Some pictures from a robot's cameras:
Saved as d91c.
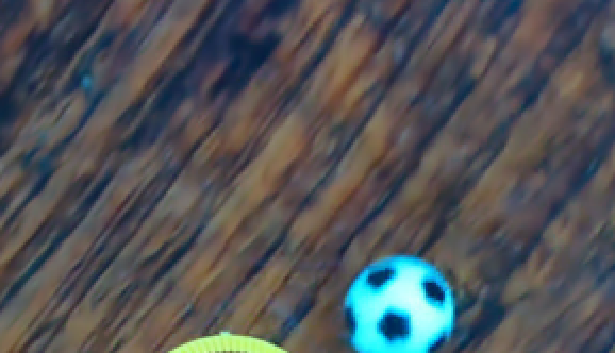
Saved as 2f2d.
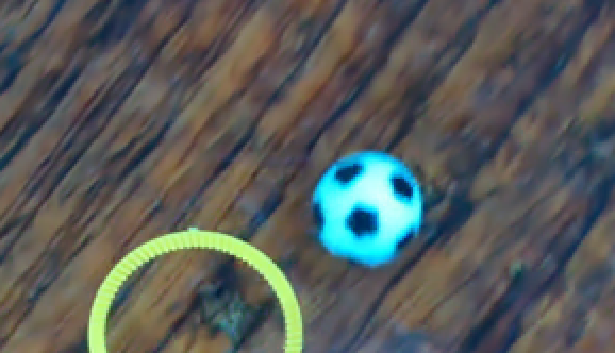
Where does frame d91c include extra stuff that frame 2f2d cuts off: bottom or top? top
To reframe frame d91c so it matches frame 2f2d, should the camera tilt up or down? down
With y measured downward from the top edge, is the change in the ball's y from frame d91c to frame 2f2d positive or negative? negative
